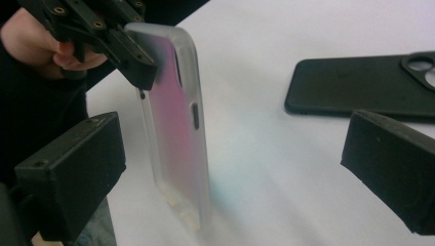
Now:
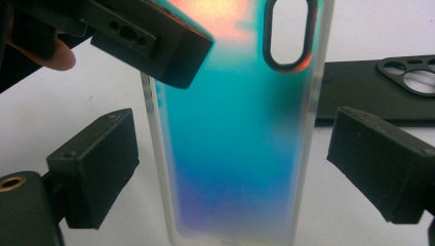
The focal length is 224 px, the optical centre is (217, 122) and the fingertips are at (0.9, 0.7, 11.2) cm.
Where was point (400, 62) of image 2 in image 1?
[429, 56]
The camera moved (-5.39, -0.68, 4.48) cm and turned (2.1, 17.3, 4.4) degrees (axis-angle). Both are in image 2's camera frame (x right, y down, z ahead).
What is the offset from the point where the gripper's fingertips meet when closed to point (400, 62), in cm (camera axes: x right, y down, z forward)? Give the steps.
Match in image 1: (429, 56)
Lens distortion: small
With the camera's turn undone = (429, 56) rotated by (-2.1, -17.3, -4.4) degrees = (322, 66)
Disparity in x = 322 - 400 = -78 px
Pixels from centre = 322 - 217 = 105 px
Depth = (focal length × move right - pixels from centre × move ahead) / disparity = (224 × (-5.39) - 105 × 4.48) / (-78) = (-1207.36 - 470.4) / (-78) = -1677.76 / (-78) = 21.5 cm
Right of the camera ≈ 17.8 cm
Down from the camera ≈ -5.9 cm
Offset = (right, down, depth) - fingertips = (17.8, -5.9, 21.5) - (0.9, 0.7, 11.2) = (16.9, -6.6, 10.3) cm
Between the fingers? no
